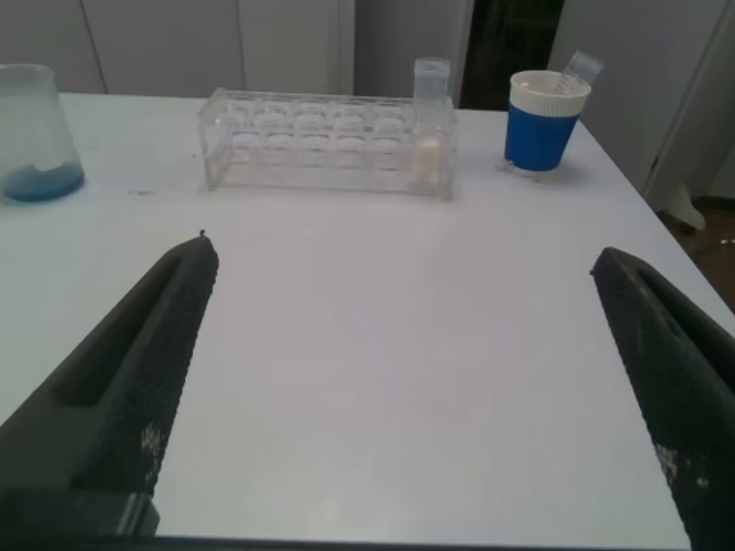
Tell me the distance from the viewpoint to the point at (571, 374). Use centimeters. 31.9
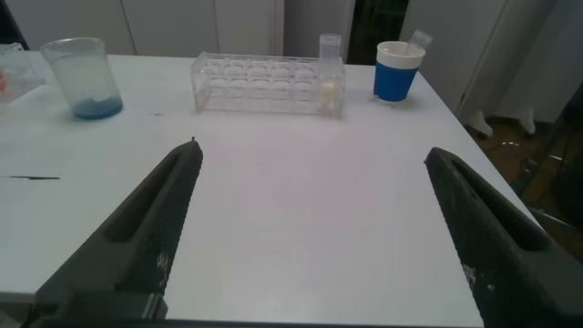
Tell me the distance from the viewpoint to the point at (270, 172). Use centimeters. 37.4
